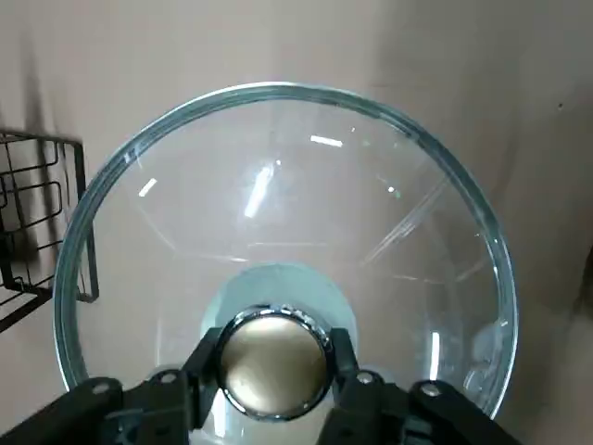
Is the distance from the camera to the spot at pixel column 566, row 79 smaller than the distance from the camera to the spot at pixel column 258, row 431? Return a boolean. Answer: false
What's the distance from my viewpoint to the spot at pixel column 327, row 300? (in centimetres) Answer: approximately 15 centimetres
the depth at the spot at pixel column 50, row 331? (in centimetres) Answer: approximately 55 centimetres
